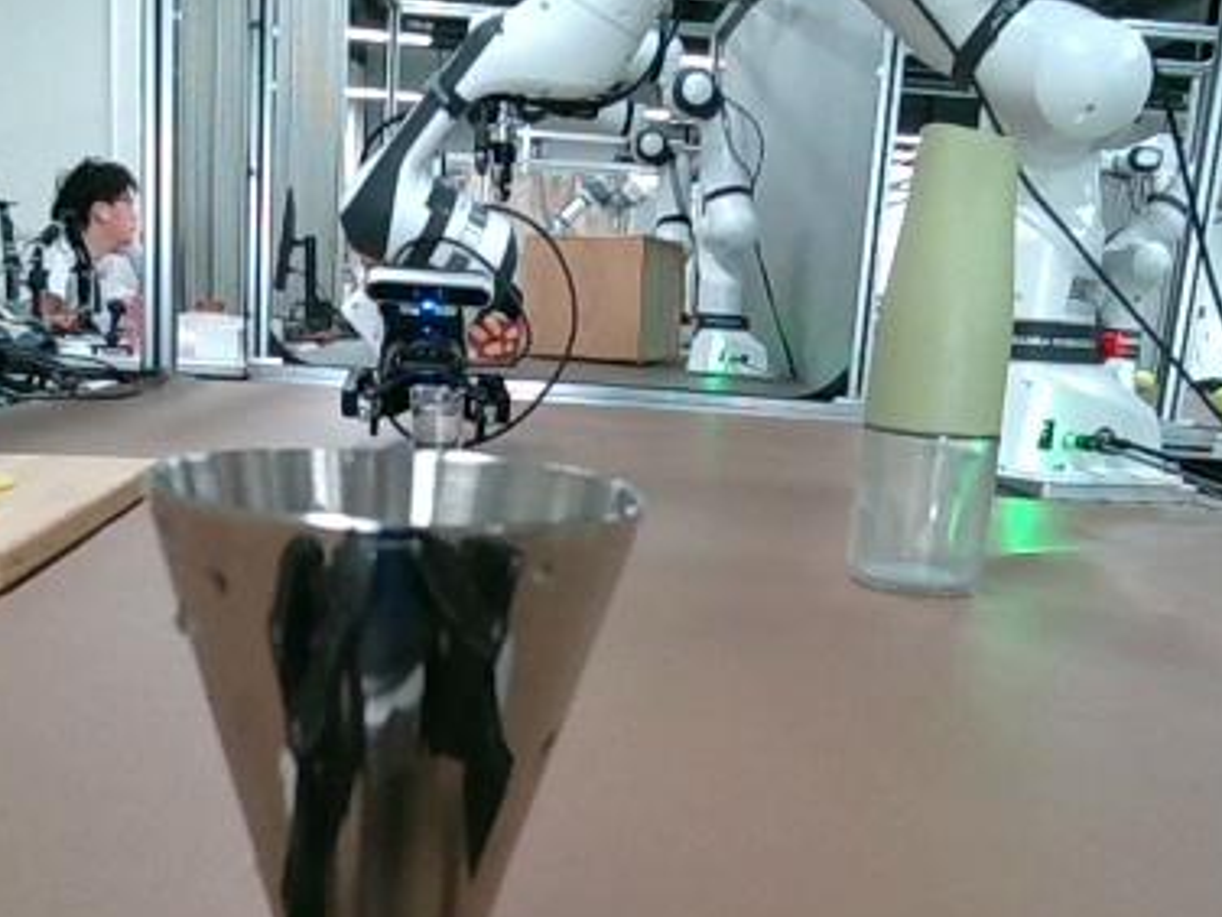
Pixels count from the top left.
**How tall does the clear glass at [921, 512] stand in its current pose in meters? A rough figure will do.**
0.07 m.

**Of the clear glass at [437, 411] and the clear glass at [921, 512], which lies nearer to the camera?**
The clear glass at [921, 512].

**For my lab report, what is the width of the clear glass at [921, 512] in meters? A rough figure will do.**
0.07 m.

